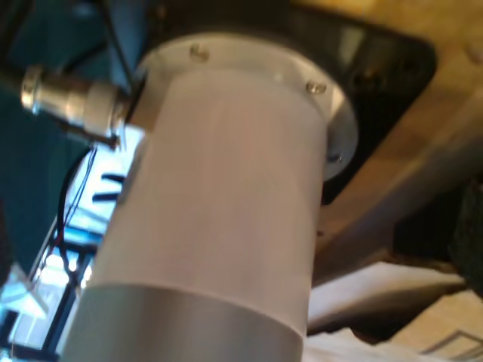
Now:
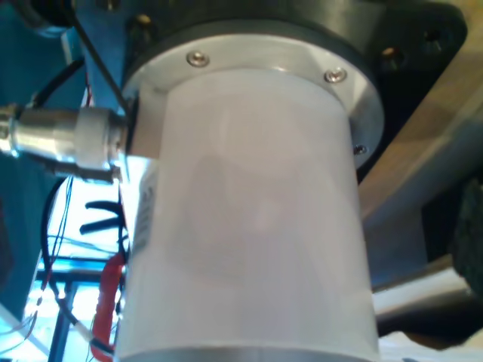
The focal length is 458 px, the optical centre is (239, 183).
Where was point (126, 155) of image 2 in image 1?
[124, 127]
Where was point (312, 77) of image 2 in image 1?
[295, 86]
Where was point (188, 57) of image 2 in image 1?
[192, 52]
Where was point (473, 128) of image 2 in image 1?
[446, 156]
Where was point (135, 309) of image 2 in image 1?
[107, 253]
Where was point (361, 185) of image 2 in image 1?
[343, 195]
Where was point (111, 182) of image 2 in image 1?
[113, 150]
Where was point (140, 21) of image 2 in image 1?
[158, 14]
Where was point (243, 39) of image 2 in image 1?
[239, 43]
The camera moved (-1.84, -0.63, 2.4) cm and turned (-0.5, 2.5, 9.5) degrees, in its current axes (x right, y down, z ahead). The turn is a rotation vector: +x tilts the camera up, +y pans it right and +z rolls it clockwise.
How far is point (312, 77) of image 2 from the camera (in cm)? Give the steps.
In image 1: (295, 86)
Lens distortion: small
With the camera's turn undone = (295, 86) rotated by (0.5, -2.5, -9.5) degrees = (258, 76)
Parallax in x = 258 - 312 = -54 px
Pixels from centre = 258 - 239 = 19 px
Depth = (focal length * move right - pixels from centre * move ahead) / parallax = (458 * (-1.84) - 19 * 2.4) / (-54) = (-842.72 - 45.6) / (-54) = -888.32 / (-54) = 16.5 cm
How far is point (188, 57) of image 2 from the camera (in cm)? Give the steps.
In image 1: (192, 52)
Lens distortion: small
With the camera's turn undone = (192, 52) rotated by (0.5, -2.5, -9.5) degrees = (150, 58)
Parallax in x = 150 - 188 = -38 px
Pixels from centre = 150 - 239 = -89 px
Depth = (focal length * move right - pixels from centre * move ahead) / parallax = (458 * (-1.84) - (-89) * 2.4) / (-38) = (-842.72 - (-213.6)) / (-38) = -629.12 / (-38) = 16.6 cm
